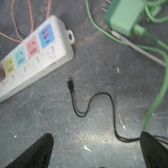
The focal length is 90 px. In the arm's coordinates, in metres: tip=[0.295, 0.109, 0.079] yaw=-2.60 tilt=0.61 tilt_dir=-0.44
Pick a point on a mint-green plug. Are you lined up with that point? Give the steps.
Mint-green plug: pixel (123, 19)
Where the gripper would land if it went straight down: (112, 116)
Gap right in the picture ≈ 0.022 m
Gap up in the picture ≈ 0.137 m
Picture right, in the arm's axes = (cos(yaw), sin(yaw)) = (cos(-2.60), sin(-2.60)) = (-0.857, -0.516)
Picture up, in the arm's axes = (-sin(yaw), cos(yaw)) = (0.516, -0.857)
Move = gap right · picture right + gap up · picture up = 0.022 · (-0.857, -0.516) + 0.137 · (0.516, -0.857) = (0.052, -0.129) m
Goal = tip + move = (0.295, 0.109) + (0.052, -0.129) = (0.347, -0.020) m
Distance to move = √(0.052² + (-0.129)²) = 0.139 m
Lined up (within 0.02 m)? 0.139 ≥ 0.02, so no
